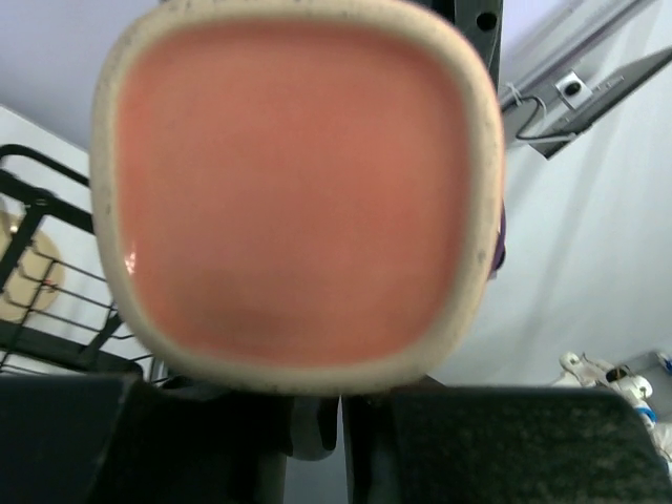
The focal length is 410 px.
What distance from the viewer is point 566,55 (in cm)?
67.4

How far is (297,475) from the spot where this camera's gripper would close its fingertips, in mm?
529

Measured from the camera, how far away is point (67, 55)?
600 millimetres

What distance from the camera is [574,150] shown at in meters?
0.988

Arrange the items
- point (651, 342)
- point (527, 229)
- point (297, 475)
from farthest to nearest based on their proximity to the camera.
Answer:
point (651, 342), point (527, 229), point (297, 475)

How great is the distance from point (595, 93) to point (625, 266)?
933 millimetres

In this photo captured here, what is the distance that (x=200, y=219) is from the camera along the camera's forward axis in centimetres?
5.5

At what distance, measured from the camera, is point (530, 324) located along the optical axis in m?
1.500

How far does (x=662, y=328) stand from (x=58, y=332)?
7.035ft

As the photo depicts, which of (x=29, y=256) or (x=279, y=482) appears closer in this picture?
(x=279, y=482)

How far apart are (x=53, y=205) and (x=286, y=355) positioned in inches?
11.40

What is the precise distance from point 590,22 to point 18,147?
0.805 meters

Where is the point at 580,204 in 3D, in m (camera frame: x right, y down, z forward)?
(0.676, -0.139, 1.121)

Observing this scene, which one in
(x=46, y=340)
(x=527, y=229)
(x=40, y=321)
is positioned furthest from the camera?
(x=527, y=229)

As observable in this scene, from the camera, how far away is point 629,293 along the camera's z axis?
4.870 ft

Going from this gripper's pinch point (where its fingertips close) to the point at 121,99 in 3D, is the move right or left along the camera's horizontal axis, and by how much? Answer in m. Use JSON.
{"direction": "left", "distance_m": 0.021}

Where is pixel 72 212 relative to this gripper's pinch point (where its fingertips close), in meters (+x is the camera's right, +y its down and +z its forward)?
(-0.176, -0.047, 0.133)

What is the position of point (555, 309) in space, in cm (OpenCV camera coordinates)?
(79.4, 19.6, 146.3)

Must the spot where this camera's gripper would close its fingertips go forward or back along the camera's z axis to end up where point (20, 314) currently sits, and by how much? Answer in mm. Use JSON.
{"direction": "forward", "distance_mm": 299}

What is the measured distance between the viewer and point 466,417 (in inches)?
1.24

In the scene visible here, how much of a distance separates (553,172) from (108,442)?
116.7 cm

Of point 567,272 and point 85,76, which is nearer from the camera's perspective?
point 85,76

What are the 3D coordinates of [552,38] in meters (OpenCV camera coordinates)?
(0.380, -0.377, 0.707)

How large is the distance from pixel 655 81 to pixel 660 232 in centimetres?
57.7

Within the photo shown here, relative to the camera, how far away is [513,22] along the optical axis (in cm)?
69.5

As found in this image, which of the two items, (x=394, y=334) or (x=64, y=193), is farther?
(x=64, y=193)

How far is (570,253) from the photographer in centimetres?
126.3
